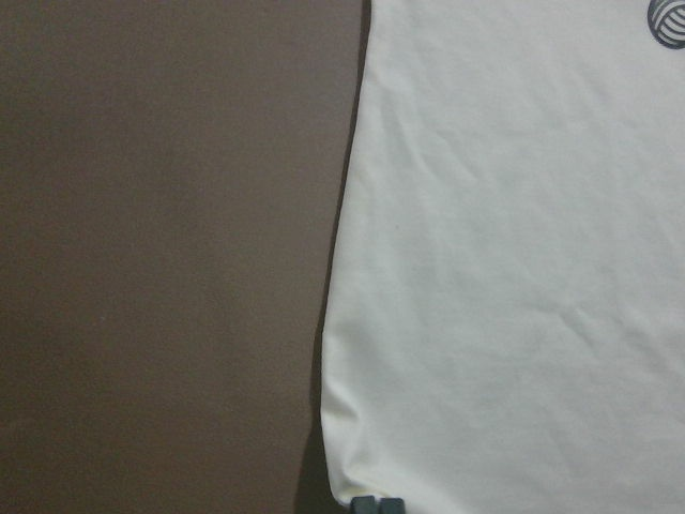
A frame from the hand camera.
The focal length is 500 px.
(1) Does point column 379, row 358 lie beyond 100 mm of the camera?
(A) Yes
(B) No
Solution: A
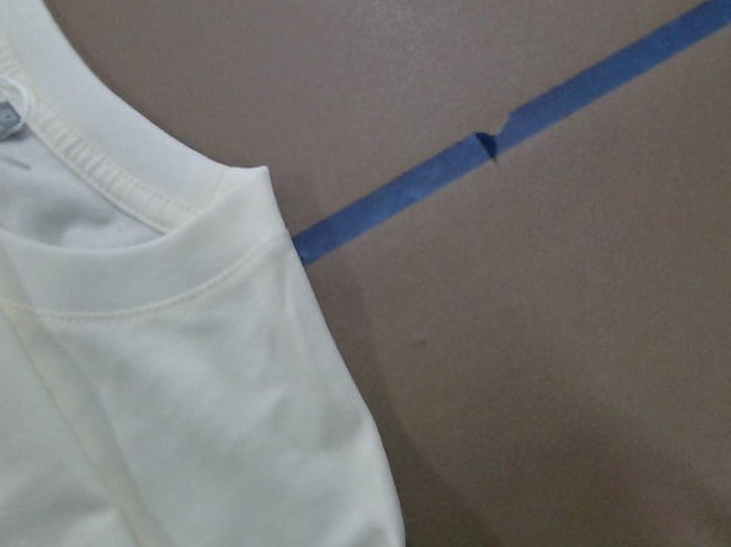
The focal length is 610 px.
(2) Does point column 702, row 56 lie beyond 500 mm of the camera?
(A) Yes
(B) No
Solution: B
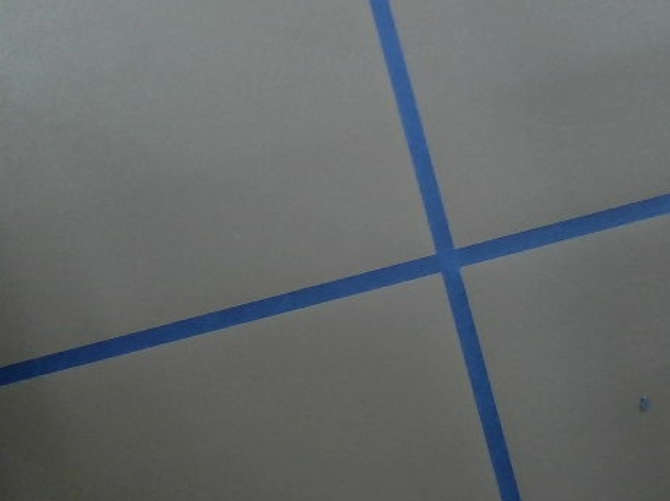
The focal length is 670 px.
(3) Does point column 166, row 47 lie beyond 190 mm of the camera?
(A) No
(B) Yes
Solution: B
